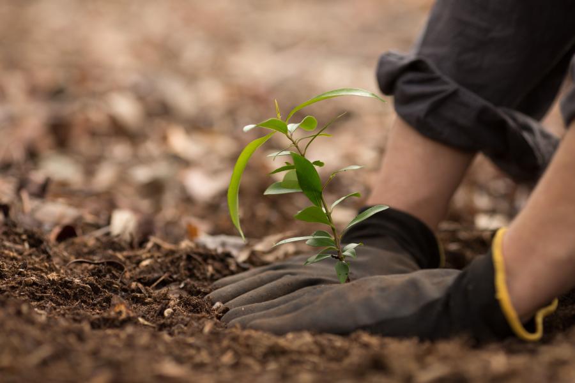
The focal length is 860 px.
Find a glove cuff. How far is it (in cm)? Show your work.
Position in the image: (506, 298)
Edges: (491, 244), (535, 340)
Apparent size = √((535 - 491)² + (340 - 244)²) = 106 px
True size ≈ 6.8 cm
Depth = focal length · true size / apparent size = 860 · 6.8 / 106 = 55.2 cm
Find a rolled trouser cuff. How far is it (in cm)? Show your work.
Position in the image: (464, 116)
Edges: (378, 67), (547, 163)
Apparent size = √((547 - 378)² + (163 - 67)²) = 194 px
True size ≈ 16.9 cm
Depth = focal length · true size / apparent size = 860 · 16.9 / 194 = 74.9 cm
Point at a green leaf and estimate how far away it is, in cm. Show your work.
Position in the image: (237, 179)
Edges: (234, 225), (253, 140)
Apparent size = √((253 - 234)² + (225 - 140)²) = 87 px
True size ≈ 5.9 cm
Depth = focal length · true size / apparent size = 860 · 5.9 / 87 = 58.3 cm
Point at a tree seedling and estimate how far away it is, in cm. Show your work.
Position in the image: (304, 182)
Edges: (275, 101), (340, 281)
Apparent size = √((340 - 275)² + (281 - 101)²) = 191 px
True size ≈ 13.4 cm
Depth = focal length · true size / apparent size = 860 · 13.4 / 191 = 60.3 cm
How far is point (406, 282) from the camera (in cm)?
59.0
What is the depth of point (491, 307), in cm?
55.4
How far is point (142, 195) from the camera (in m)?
1.022
